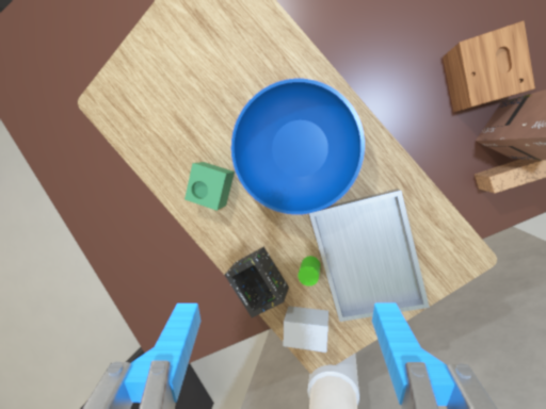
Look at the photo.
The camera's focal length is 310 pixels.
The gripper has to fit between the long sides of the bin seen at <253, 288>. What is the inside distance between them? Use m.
0.046 m
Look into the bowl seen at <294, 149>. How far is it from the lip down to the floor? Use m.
0.057 m
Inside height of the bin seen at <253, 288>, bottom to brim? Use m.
0.047 m
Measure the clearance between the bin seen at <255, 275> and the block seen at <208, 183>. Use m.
0.095 m
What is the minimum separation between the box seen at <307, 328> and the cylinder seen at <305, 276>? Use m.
0.065 m
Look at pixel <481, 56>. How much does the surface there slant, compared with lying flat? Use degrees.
0°
